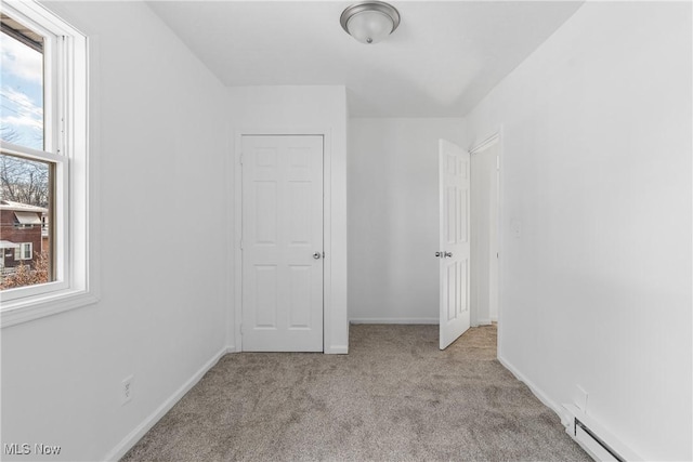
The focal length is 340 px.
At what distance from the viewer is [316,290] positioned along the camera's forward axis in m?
3.09

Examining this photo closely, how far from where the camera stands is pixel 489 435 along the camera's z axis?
6.14 feet

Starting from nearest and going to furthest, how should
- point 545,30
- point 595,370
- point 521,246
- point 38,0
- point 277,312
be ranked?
1. point 38,0
2. point 595,370
3. point 545,30
4. point 521,246
5. point 277,312

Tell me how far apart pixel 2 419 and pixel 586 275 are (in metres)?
2.61

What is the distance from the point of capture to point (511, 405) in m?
2.18

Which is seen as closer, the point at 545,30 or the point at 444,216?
the point at 545,30

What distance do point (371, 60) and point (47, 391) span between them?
2.62 m

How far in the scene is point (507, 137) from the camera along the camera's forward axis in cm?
274

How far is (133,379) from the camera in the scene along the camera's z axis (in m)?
1.80

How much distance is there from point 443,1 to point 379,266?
2740 mm

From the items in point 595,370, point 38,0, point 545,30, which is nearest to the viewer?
point 38,0

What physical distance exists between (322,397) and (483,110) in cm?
291

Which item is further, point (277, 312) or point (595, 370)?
point (277, 312)

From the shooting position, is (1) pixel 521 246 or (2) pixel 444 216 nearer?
(1) pixel 521 246

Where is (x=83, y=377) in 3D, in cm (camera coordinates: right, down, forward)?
(-115, 64, 148)

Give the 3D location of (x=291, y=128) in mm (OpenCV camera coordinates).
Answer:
(-490, -921, 3033)

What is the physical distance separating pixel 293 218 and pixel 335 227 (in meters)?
0.39

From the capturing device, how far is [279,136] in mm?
3066

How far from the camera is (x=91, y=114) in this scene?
1515 millimetres

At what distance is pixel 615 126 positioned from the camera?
1648 mm

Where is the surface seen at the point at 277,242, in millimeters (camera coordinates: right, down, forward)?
(-628, 109, 3092)

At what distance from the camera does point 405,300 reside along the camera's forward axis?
400 centimetres

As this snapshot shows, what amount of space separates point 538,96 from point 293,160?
1959 mm
